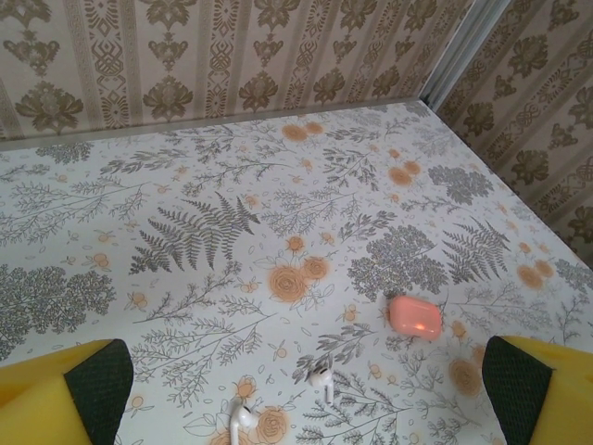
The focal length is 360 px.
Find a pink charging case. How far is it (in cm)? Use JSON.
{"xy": [412, 315], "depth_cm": 39.8}
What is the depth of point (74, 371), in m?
0.075
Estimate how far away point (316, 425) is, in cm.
32.4
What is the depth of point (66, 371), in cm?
7.5
